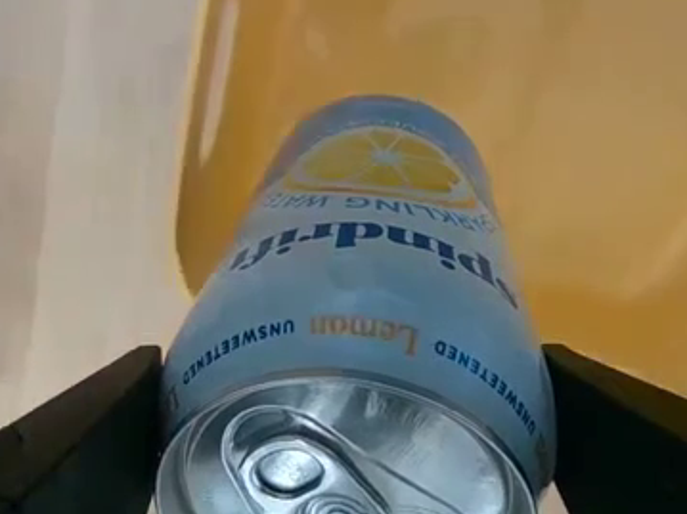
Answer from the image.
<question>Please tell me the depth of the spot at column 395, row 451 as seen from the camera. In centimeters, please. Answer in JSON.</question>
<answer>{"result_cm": 8.1}</answer>
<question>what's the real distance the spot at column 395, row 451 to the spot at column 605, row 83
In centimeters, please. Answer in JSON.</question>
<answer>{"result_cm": 19.6}</answer>
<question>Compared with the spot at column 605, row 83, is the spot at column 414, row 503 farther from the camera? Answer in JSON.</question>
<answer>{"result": false}</answer>
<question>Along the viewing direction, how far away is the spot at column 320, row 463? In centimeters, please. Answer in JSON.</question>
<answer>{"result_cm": 8.1}</answer>
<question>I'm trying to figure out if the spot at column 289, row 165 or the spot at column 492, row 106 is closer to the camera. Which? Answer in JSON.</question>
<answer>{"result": "spot at column 289, row 165"}</answer>
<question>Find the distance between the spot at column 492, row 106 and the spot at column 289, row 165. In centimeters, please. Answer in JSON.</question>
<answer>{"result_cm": 13.1}</answer>
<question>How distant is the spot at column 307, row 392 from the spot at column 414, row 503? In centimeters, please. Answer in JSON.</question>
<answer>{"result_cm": 2.3}</answer>
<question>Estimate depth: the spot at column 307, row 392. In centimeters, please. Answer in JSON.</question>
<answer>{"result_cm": 7.8}</answer>
